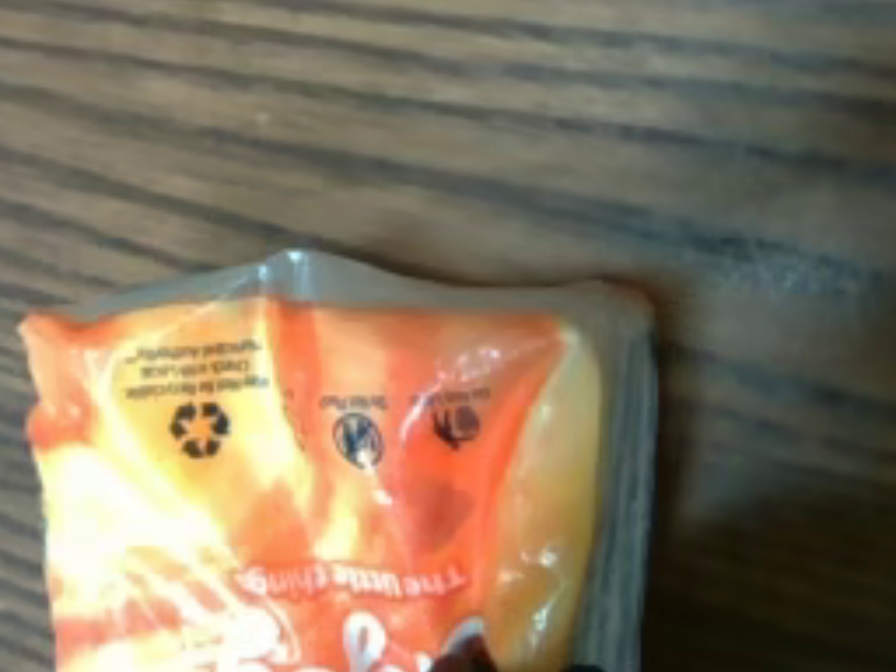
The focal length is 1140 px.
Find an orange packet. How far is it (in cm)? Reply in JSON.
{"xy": [348, 442], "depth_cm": 9.9}
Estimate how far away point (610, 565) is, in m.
0.100
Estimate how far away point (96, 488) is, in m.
0.110
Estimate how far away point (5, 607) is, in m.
0.135
